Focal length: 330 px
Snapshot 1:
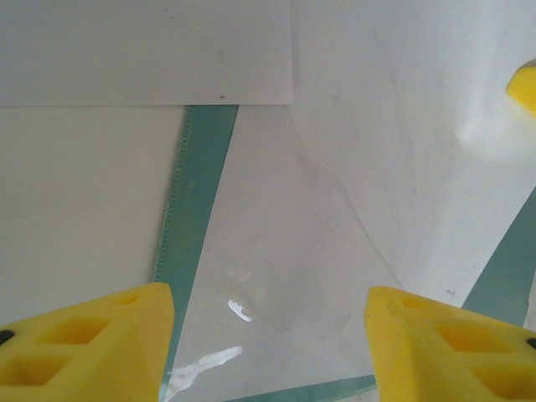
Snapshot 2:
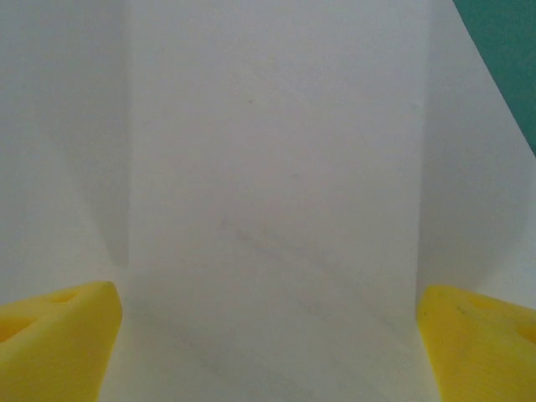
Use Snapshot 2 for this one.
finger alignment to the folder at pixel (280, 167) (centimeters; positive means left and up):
-0.3, 3.3
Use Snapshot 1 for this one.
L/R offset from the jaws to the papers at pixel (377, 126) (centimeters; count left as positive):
-6.3
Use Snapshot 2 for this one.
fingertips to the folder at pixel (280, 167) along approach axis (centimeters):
2.2
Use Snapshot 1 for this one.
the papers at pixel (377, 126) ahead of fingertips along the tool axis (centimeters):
12.5
